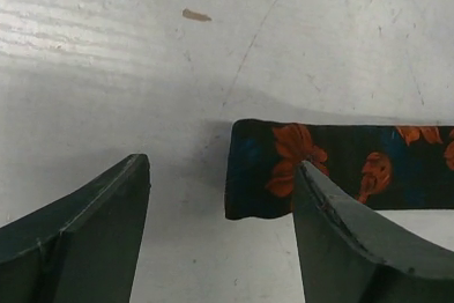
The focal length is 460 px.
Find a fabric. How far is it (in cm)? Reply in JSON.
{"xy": [392, 168], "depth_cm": 21.4}
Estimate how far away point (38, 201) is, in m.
0.168
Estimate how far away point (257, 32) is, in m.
0.199
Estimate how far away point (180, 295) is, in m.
0.193
